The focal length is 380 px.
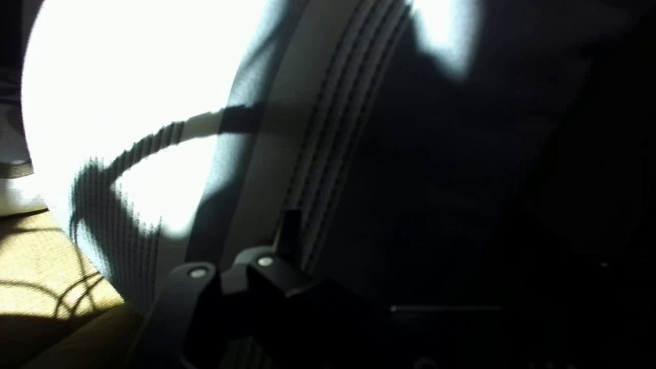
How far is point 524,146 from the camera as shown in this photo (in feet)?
0.581

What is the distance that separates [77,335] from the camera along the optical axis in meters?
0.447

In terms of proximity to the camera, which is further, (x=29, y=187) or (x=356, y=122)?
(x=29, y=187)

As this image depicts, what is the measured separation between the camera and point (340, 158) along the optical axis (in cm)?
18.4

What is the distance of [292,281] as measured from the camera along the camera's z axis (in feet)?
0.337

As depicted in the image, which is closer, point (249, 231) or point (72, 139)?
point (249, 231)

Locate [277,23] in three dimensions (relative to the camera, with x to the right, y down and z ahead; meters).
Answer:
(-0.027, -0.083, 0.191)

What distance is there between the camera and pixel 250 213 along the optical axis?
0.210 m

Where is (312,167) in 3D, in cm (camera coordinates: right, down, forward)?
(-0.9, -0.9, 19.1)

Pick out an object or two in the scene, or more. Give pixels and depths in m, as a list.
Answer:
- striped pillow [337, 118]: 0.181 m

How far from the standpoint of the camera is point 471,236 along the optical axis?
0.190 metres

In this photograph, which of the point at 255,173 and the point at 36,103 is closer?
the point at 255,173

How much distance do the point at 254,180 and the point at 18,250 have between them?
21.18 inches

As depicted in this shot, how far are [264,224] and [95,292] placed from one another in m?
0.471

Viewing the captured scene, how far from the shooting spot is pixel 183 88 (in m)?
0.220

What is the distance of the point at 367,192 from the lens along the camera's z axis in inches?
7.24

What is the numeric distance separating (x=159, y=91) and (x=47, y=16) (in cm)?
15.6

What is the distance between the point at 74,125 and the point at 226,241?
0.164 meters
